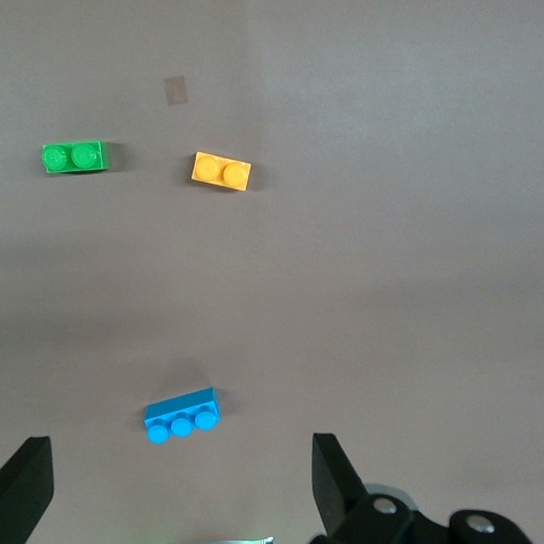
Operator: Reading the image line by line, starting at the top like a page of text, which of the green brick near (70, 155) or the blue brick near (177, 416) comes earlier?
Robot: The green brick.
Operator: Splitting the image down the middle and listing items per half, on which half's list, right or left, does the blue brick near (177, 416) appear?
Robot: Left.
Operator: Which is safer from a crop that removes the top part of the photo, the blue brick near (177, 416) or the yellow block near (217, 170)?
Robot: The blue brick.
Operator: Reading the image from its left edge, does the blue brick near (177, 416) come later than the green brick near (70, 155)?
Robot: Yes.
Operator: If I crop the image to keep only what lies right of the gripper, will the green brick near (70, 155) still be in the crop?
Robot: No.
